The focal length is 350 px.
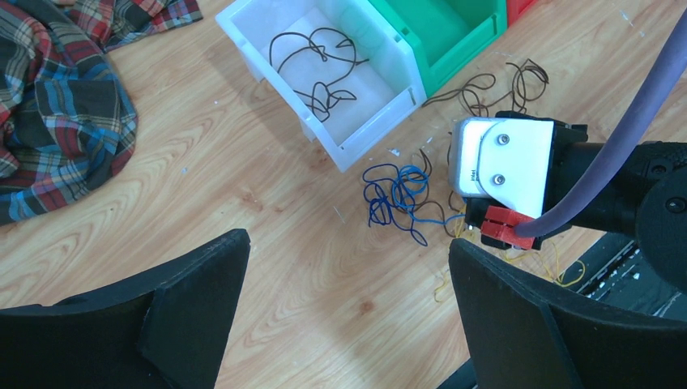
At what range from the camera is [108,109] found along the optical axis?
0.36 meters

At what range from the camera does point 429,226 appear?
389mm

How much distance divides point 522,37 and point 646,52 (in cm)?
15.5

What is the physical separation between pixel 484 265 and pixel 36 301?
456 mm

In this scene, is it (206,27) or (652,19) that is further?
(652,19)

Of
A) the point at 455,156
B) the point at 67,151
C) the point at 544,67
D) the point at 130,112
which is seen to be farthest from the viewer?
the point at 544,67

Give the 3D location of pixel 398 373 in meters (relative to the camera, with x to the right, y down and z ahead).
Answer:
(0.052, 0.188, 0.374)

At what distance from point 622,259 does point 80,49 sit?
0.64 metres

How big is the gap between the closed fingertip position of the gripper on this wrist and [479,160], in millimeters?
79

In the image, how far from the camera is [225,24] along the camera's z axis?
316 mm

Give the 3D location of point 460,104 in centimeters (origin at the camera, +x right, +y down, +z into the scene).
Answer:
(12.8, -10.7, 40.2)

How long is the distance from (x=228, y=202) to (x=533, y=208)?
304 mm

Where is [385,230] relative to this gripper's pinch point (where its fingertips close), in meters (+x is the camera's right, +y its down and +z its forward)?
(0.040, 0.017, 0.237)

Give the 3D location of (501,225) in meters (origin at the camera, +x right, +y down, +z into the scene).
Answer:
(0.077, 0.014, 0.178)

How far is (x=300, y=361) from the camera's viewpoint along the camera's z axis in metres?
0.37

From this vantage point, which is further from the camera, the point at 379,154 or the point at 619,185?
the point at 379,154

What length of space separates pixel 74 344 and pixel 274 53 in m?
0.39

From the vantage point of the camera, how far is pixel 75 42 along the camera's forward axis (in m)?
0.35

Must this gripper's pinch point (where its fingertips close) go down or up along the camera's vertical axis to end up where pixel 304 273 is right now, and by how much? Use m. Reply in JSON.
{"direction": "down", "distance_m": 0.063}

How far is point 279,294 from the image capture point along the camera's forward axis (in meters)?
0.38

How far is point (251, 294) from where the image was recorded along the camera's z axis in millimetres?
374

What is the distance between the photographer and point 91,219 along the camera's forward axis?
14.63 inches

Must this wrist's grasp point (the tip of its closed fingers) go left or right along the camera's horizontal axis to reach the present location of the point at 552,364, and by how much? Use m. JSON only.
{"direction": "right", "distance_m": 0.043}

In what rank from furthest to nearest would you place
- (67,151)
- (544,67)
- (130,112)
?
1. (544,67)
2. (130,112)
3. (67,151)

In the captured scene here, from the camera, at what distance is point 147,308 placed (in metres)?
0.08

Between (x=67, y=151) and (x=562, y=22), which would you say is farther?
(x=562, y=22)
